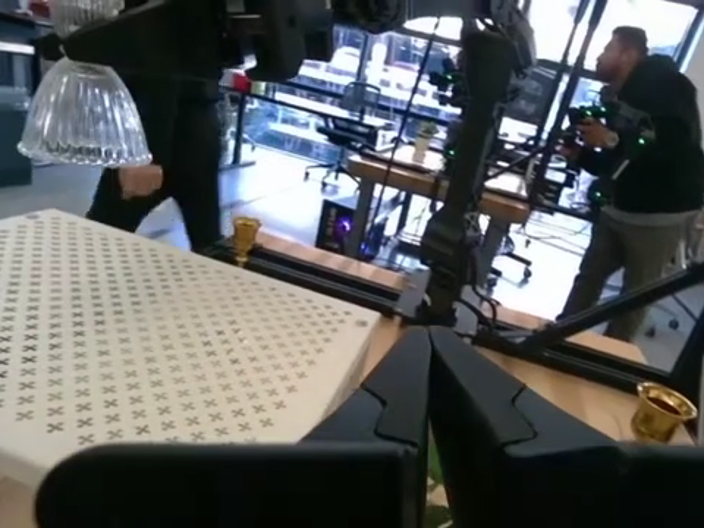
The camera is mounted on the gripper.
In this image, the depth of the spot at (37, 380) is roughly 0.9 feet.
The spot at (662, 346) is at a depth of 9.9 feet.
The distance from the camera to the spot at (15, 87) comes out to 11.4 feet.
